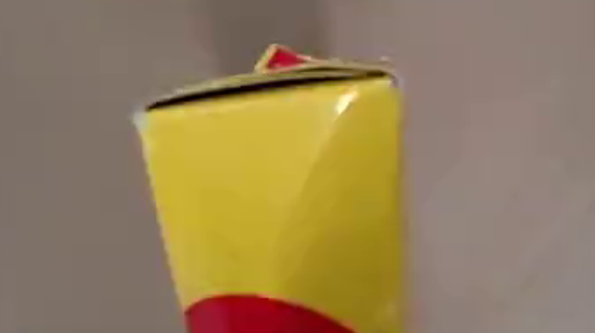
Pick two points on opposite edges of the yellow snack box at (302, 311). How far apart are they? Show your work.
True size ≈ 3.1 cm
Opposite edges: (184, 313), (400, 310)
Size in the image = √((400 − 184)² + (313 − 310)²) = 216 px
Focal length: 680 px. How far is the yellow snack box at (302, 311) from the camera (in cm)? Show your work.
Depth = focal length × true size ÷ size in the image = 680 × 3.1 ÷ 216 = 9.8 cm
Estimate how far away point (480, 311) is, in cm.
35.5
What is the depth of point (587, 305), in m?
0.35
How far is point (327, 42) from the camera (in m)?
0.32
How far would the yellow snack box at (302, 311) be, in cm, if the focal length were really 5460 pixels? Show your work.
Depth = focal length × true size ÷ size in the image = 5460 × 3.1 ÷ 216 = 78.4 cm
